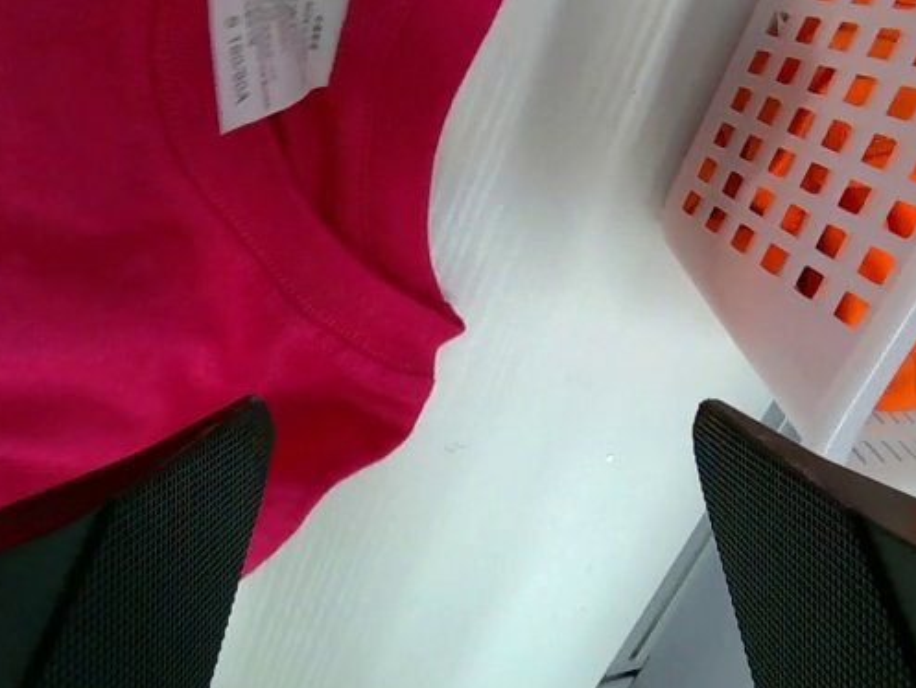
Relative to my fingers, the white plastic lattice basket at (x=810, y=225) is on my right.
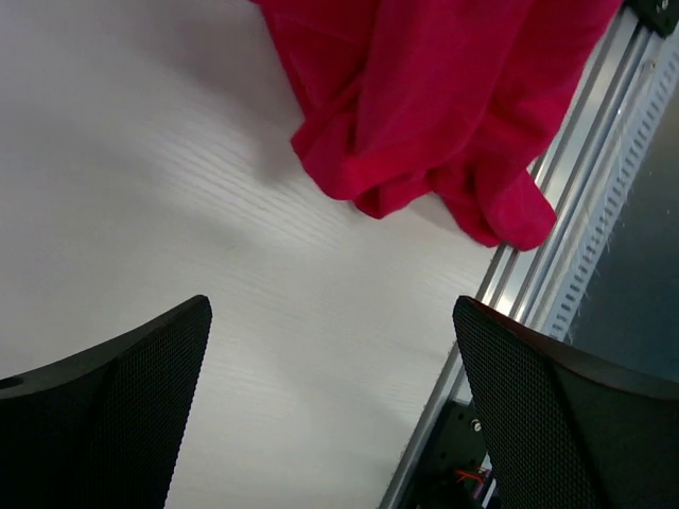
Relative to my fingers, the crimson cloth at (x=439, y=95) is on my right.
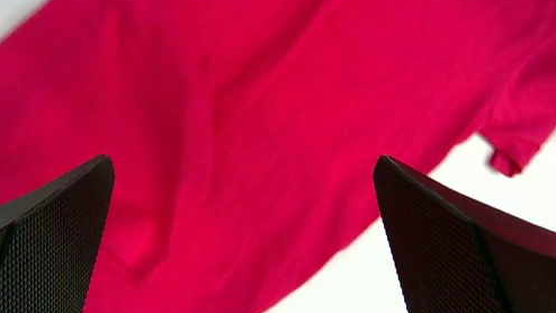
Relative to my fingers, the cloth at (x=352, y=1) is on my right.
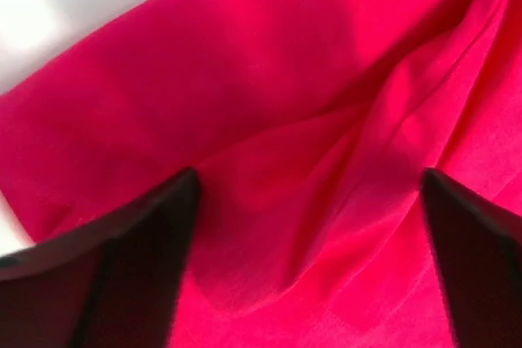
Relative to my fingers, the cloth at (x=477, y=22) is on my right.
